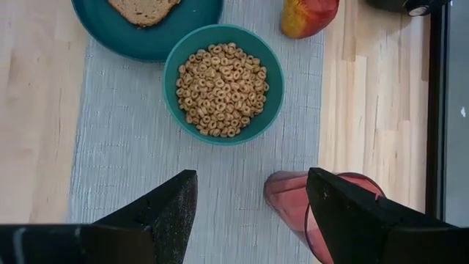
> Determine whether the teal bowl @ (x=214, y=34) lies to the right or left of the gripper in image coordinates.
left
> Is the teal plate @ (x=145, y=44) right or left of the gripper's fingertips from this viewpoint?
left
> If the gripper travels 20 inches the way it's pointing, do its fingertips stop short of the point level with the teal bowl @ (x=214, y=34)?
no
